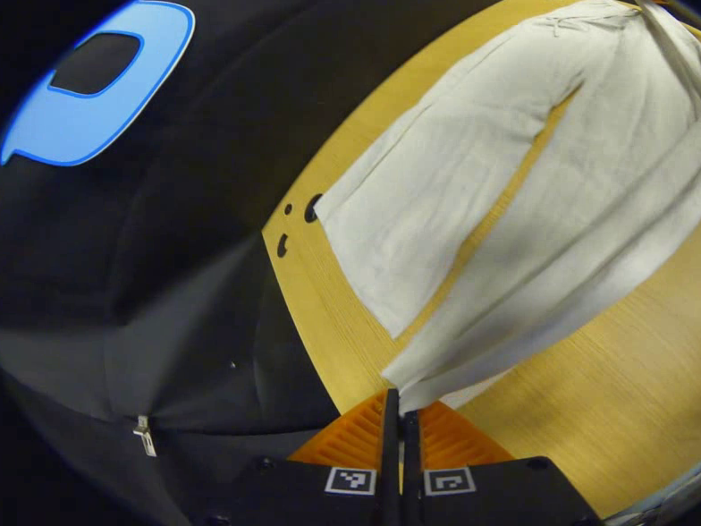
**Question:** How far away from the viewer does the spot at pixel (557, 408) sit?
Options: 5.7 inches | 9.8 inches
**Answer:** 5.7 inches

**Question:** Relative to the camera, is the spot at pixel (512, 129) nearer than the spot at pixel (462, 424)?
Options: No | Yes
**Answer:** No

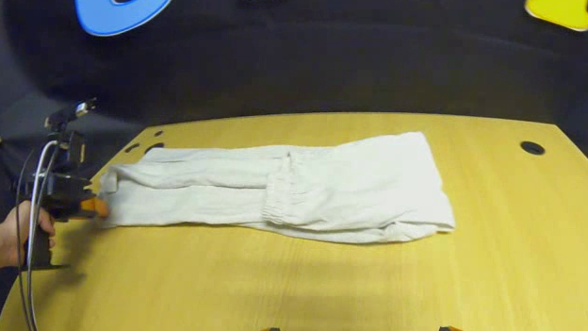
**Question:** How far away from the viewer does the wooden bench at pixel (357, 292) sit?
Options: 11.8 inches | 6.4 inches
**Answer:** 11.8 inches

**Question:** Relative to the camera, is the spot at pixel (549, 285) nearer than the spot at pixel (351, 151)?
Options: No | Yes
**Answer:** Yes

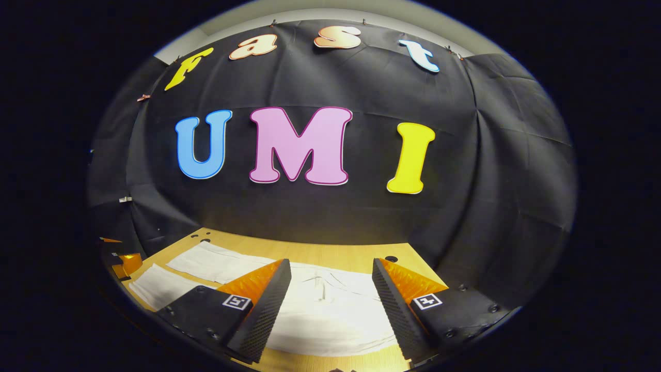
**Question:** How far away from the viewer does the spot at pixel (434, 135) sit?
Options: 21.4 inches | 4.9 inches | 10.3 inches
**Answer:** 21.4 inches

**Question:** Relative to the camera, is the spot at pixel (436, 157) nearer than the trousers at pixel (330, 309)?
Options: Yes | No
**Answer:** No

